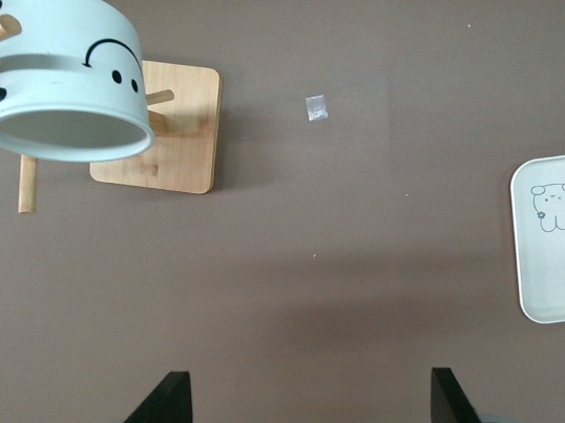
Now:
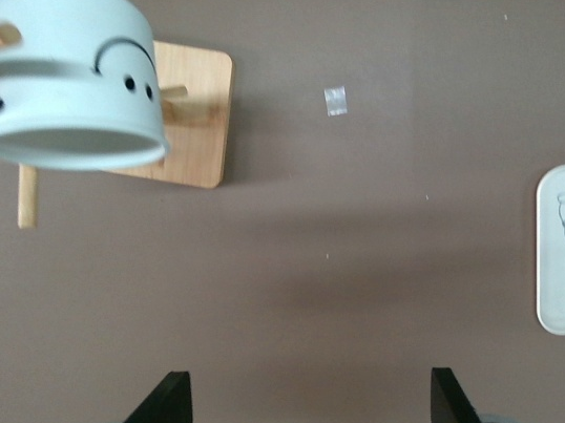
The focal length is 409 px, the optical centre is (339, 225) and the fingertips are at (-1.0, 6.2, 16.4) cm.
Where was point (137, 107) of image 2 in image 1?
[123, 96]
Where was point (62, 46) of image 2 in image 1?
[58, 43]
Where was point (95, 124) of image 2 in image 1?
[85, 108]
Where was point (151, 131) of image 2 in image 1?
[136, 118]
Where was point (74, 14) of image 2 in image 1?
[68, 17]
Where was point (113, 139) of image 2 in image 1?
[104, 130]
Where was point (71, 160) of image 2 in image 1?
[66, 151]
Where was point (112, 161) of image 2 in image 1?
[104, 153]
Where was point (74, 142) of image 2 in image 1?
[68, 133]
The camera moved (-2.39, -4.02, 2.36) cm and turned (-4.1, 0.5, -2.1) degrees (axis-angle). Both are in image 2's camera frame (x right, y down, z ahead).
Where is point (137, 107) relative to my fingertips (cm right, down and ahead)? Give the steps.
In image 1: (123, 96)
Lens distortion: small
Corrected for the turn = (123, 96) rotated by (4.1, -0.5, 2.1) degrees = (118, 54)
Shift in y = 54 - 107 = -53 px
Pixels from centre = 54 - 225 = -171 px
Depth = (focal length * move down - pixels from centre * move ahead) / shift = (409 * (-4.02) - (-171) * 2.36) / (-53) = (-1644.18 - (-403.56)) / (-53) = -1240.62 / (-53) = 23.4 cm
Right of the camera ~ -11.7 cm
Down from the camera ~ -6.8 cm
Offset = (right, down, depth) - fingertips = (-11.7, -6.8, 23.4) - (-1.0, 6.2, 16.4) = (-10.7, -13.0, 7.0) cm
Would the fingertips close on that exact spot? no
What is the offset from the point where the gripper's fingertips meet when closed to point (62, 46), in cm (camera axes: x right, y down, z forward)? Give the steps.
In image 1: (58, 43)
Lens distortion: small
Corrected for the turn = (58, 43) rotated by (4.1, -0.5, 2.1) degrees = (50, -5)
Shift in y = -5 - 46 = -51 px
Pixels from centre = -5 - 225 = -230 px
Depth = (focal length * move down - pixels from centre * move ahead) / shift = (409 * (-4.02) - (-230) * 2.36) / (-51) = (-1644.18 - (-542.8)) / (-51) = -1101.38 / (-51) = 21.6 cm
Right of the camera ~ -14.8 cm
Down from the camera ~ -9.6 cm
Offset = (right, down, depth) - fingertips = (-14.8, -9.6, 21.6) - (-1.0, 6.2, 16.4) = (-13.8, -15.8, 5.2) cm
Would the fingertips close on that exact spot? no
